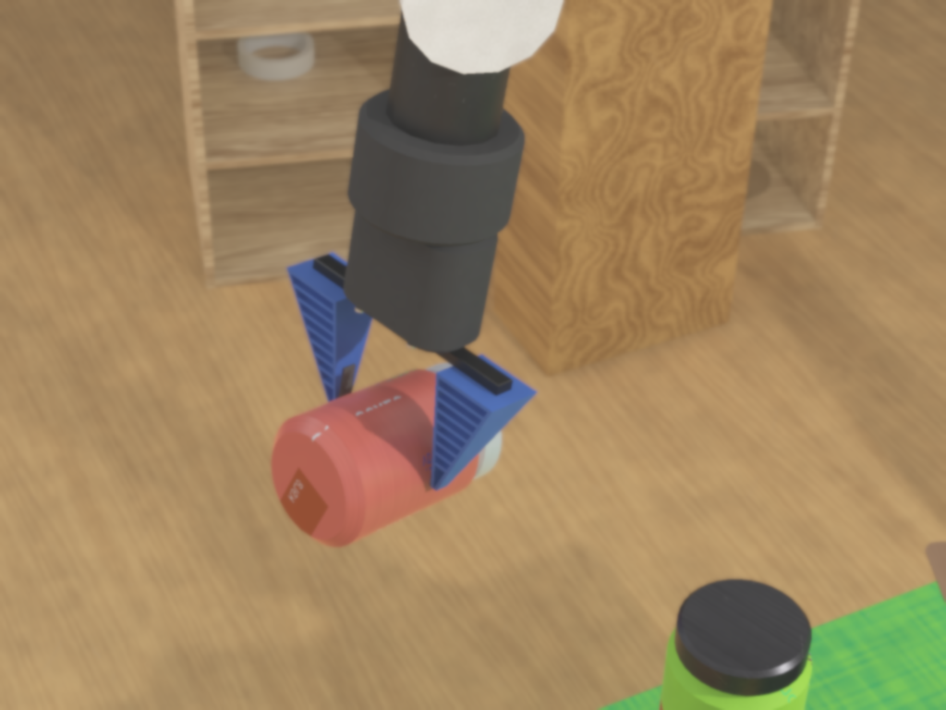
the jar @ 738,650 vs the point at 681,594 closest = the jar @ 738,650
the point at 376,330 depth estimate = 2.1 m
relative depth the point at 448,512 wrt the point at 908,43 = -0.8 m
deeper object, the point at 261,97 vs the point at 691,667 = the point at 261,97
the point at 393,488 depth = 0.8 m
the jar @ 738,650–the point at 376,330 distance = 1.4 m
